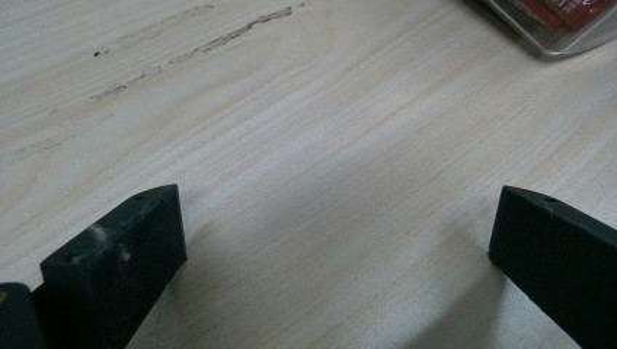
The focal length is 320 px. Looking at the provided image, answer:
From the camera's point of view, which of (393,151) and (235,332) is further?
(393,151)

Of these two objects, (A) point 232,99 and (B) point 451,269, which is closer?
(B) point 451,269

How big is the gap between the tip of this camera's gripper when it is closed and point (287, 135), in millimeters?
28

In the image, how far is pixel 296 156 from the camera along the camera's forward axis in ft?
0.36

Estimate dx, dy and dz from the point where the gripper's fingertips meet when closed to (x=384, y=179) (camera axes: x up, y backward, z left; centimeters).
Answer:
(0.6, 0.7, -1.6)

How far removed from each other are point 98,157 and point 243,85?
5.9 cm

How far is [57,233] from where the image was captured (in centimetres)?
9.9

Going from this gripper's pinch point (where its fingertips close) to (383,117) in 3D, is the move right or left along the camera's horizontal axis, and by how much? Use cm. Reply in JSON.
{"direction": "right", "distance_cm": 1.9}

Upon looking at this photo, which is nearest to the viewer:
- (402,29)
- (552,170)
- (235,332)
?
(235,332)

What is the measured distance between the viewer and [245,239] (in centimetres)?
9.8

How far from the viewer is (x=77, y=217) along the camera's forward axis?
0.10 metres

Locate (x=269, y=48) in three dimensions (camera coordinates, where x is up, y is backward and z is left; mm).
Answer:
(54, -135, 17)

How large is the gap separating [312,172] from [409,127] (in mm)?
41

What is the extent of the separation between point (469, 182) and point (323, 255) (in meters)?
0.06

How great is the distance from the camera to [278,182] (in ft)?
0.35

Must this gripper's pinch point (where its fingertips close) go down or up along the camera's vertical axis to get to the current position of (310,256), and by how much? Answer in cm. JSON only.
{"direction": "down", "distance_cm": 1.7}

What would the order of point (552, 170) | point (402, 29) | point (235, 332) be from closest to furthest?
point (235, 332) → point (552, 170) → point (402, 29)

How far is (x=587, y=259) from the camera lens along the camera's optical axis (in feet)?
0.20

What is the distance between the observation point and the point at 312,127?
4.59 inches

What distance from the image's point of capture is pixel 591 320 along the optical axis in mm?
61

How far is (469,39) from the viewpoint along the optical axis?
0.14 metres

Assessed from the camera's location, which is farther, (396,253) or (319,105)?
(319,105)

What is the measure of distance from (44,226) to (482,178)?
14.5 cm

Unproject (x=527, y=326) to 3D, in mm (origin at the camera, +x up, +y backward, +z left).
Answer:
(-42, -87, -61)

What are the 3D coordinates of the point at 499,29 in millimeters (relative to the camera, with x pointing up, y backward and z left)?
(65, -141, -86)

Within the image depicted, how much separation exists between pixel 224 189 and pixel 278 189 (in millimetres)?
18
